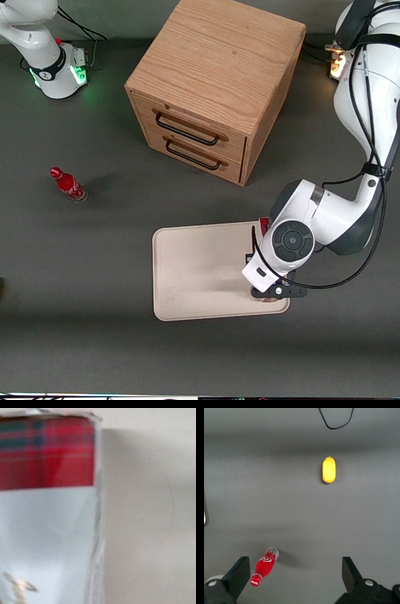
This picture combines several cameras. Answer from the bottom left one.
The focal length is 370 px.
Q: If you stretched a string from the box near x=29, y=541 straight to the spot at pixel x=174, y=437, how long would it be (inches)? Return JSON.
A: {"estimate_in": 5.2}
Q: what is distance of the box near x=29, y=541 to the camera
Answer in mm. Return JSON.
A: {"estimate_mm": 115}
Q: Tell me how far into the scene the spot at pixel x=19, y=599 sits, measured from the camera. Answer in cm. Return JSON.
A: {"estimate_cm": 11.3}
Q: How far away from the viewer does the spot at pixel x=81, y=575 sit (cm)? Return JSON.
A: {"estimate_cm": 12.0}
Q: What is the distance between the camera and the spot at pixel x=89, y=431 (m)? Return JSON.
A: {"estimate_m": 0.123}
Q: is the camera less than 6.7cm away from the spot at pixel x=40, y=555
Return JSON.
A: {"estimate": false}
